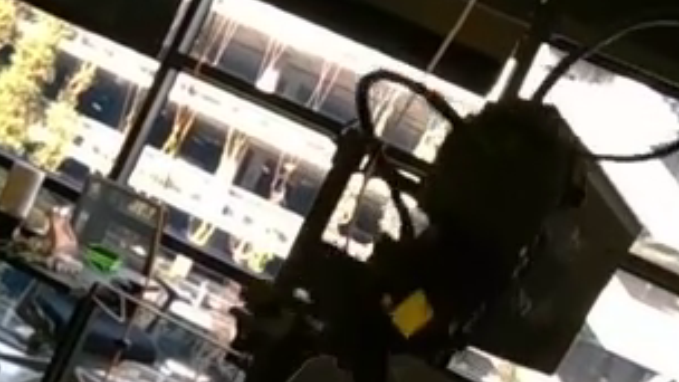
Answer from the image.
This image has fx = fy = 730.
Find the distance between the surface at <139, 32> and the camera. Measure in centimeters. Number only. 333
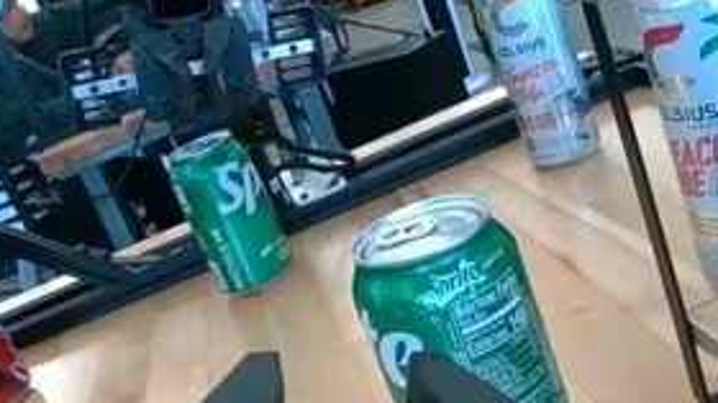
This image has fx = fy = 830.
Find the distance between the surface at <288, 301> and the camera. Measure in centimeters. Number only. 62
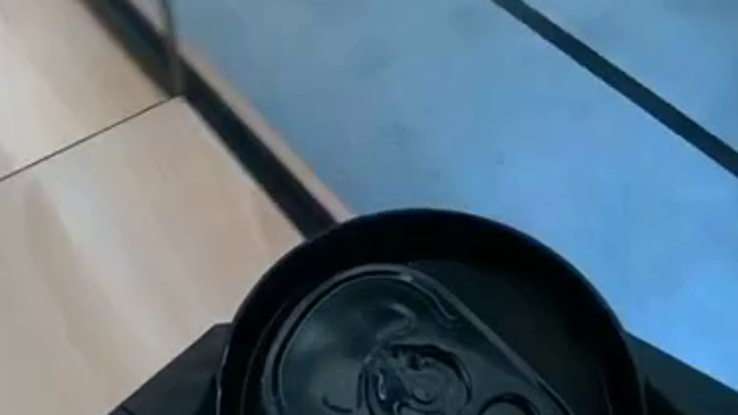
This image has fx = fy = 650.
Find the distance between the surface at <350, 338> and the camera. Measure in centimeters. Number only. 8
